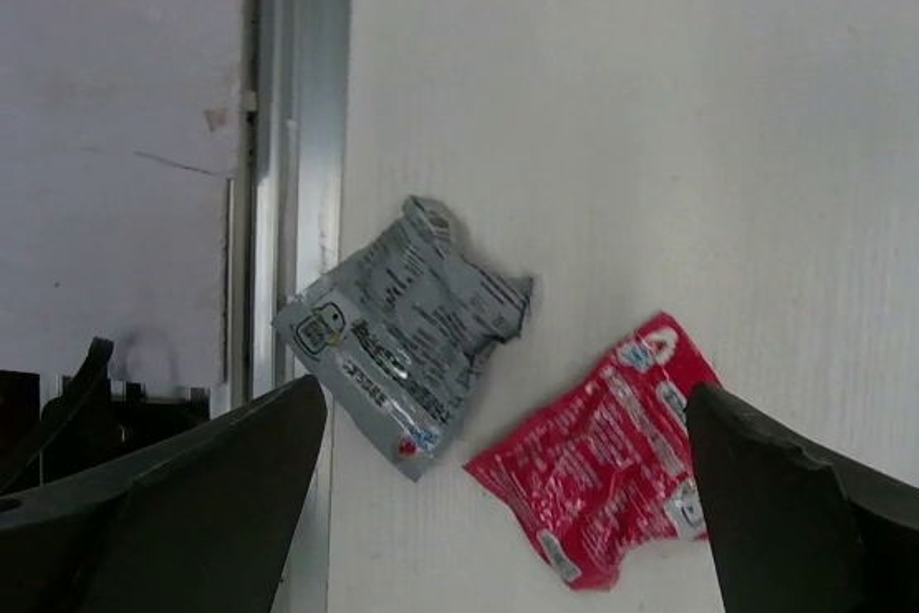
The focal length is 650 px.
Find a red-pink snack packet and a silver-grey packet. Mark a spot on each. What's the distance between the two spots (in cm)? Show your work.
Red-pink snack packet: pixel (593, 479), depth: about 25.6 cm
Silver-grey packet: pixel (399, 330), depth: about 25.8 cm
Gap in the image plane: about 9.7 cm
Depth gap = 25.8 - 25.6 = 0.2 cm
Distance = sqrt(gap in the image plane^2 + depth gap^2) = sqrt(9.7^2 + 0.2^2) = 9.7 cm
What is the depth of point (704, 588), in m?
0.270
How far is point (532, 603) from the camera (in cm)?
27.6
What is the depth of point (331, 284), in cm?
26.9
